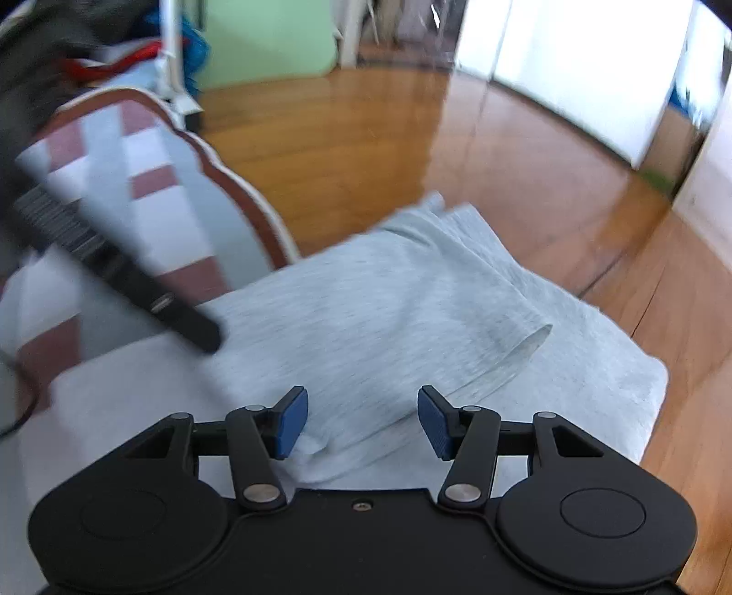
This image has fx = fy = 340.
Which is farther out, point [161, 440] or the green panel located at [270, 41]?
Looks like the green panel located at [270, 41].
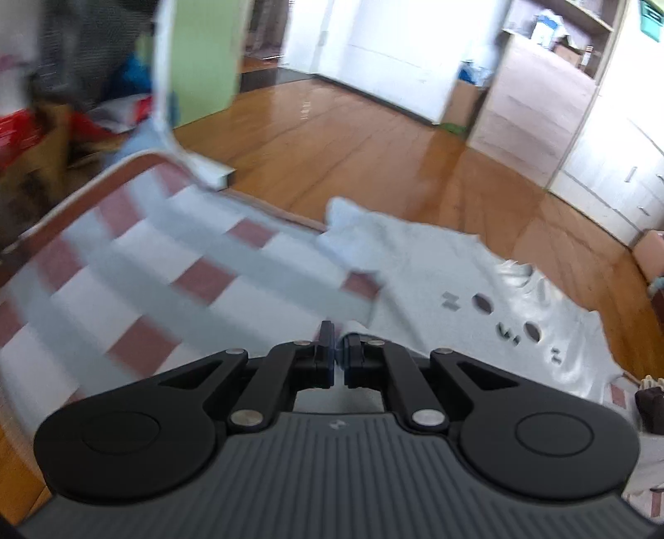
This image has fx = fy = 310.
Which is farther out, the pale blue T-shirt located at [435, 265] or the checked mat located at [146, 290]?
Looks like the pale blue T-shirt.
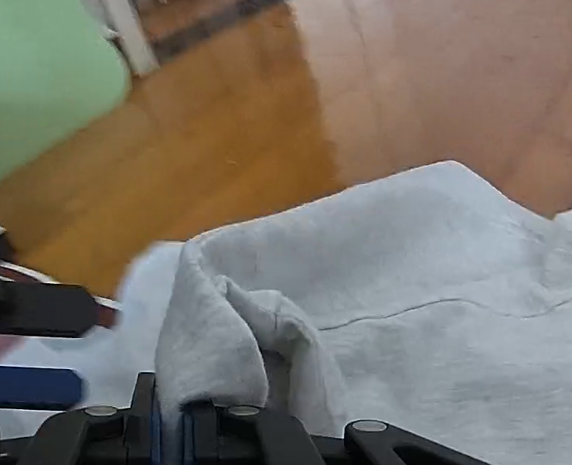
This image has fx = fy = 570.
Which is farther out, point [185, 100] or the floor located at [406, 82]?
Looks like point [185, 100].
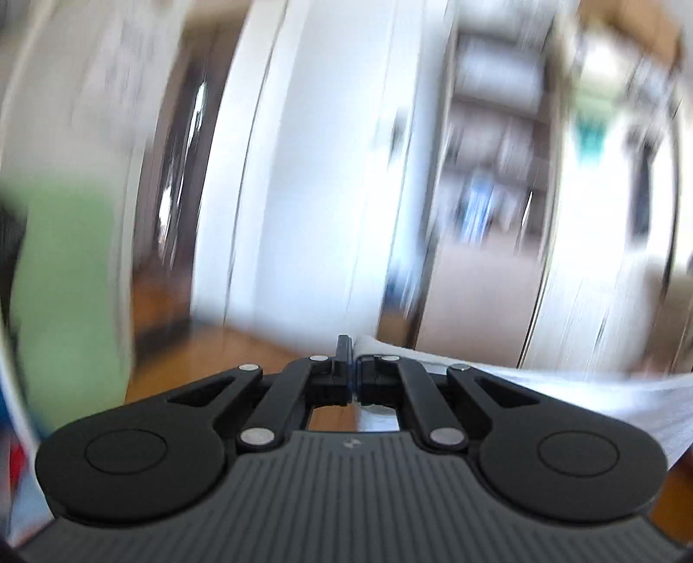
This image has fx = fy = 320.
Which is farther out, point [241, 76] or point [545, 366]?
Looks like point [241, 76].
